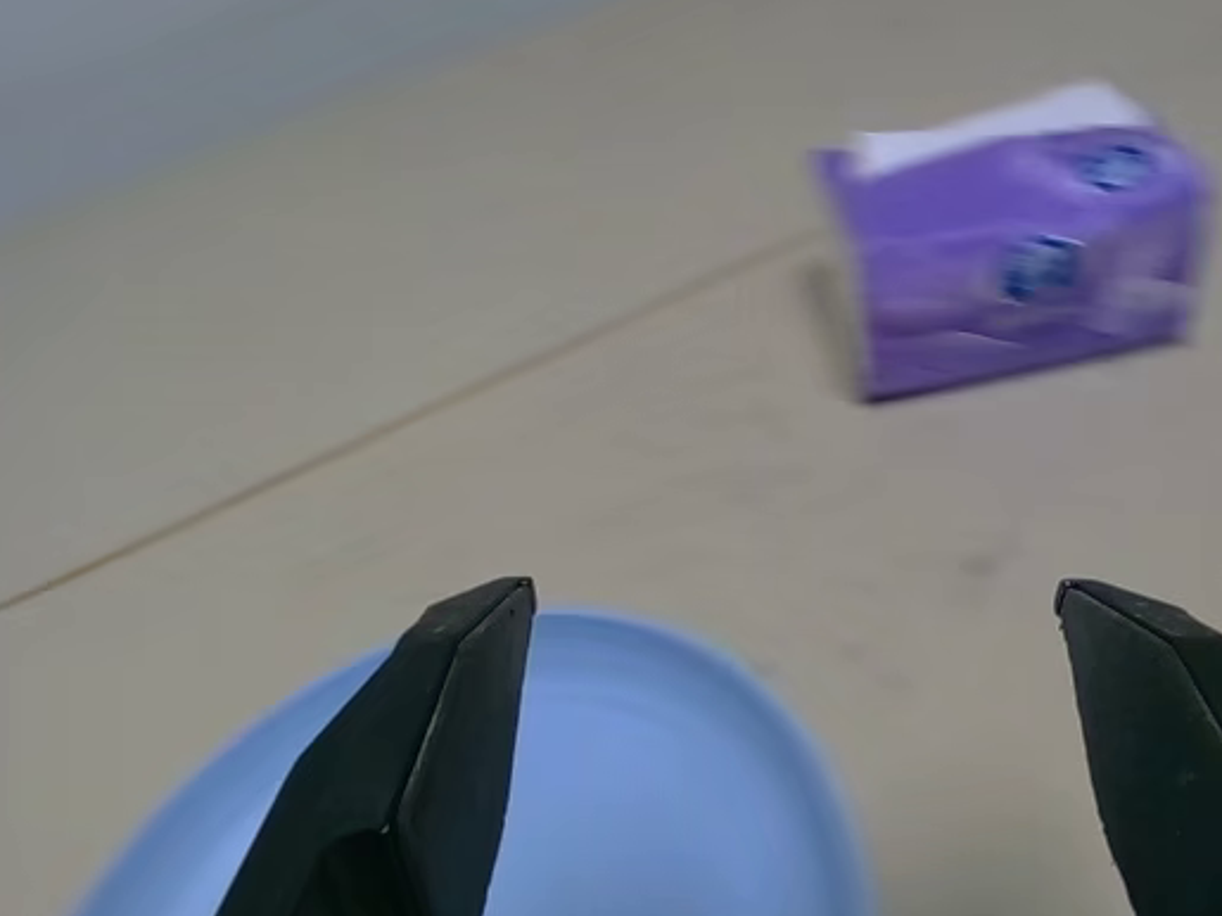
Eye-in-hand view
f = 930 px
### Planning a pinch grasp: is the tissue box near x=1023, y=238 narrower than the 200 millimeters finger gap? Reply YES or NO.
YES.

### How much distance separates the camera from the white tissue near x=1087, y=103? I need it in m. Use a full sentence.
The white tissue near x=1087, y=103 sits 0.340 meters from the camera.

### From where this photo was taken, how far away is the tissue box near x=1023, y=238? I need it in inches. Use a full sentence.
From where the picture was taken, the tissue box near x=1023, y=238 is about 11.8 inches away.

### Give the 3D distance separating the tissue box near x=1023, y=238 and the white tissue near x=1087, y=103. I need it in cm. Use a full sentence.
Going straight from the tissue box near x=1023, y=238 to the white tissue near x=1087, y=103 covers 8.4 centimeters.

